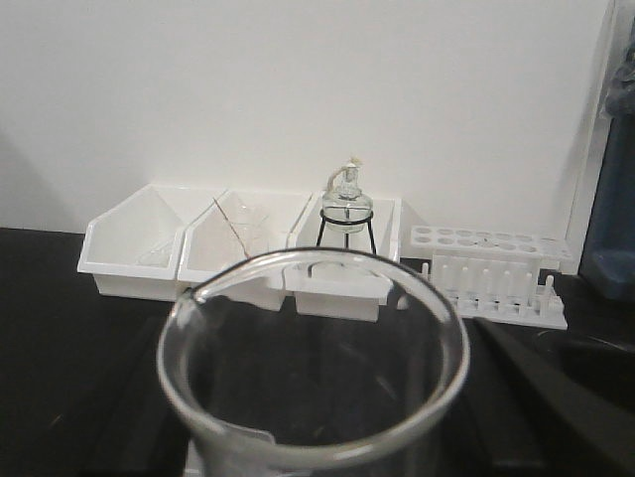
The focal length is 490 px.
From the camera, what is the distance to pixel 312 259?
129 millimetres

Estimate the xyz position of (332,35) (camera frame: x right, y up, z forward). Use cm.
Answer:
(2.1, 29.0, 76.2)

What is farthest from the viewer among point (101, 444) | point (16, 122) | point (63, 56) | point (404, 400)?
point (16, 122)

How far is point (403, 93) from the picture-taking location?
777 millimetres

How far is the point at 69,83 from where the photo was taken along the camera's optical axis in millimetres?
870

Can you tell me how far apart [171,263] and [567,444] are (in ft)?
2.266

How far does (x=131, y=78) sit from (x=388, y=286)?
84.4 centimetres

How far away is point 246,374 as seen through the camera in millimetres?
112

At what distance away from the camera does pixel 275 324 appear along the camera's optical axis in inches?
4.75

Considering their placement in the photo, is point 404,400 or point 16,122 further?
point 16,122

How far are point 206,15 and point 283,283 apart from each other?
0.769 m

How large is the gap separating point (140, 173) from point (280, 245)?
0.304m

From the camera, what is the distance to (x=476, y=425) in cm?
8.0

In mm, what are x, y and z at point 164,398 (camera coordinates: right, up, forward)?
(-27, -31, 87)

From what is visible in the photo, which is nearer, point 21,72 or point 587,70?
point 587,70

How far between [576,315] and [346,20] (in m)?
0.550

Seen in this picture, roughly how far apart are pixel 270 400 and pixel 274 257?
36 millimetres

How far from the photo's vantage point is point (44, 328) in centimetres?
69.5

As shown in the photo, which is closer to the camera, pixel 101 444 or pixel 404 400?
pixel 101 444

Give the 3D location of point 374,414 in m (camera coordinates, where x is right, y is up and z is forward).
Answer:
(0.012, -0.040, 0.103)

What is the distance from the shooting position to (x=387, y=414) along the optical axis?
101 millimetres

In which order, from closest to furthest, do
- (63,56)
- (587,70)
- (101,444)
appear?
(101,444) → (587,70) → (63,56)

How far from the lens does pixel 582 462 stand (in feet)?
0.222
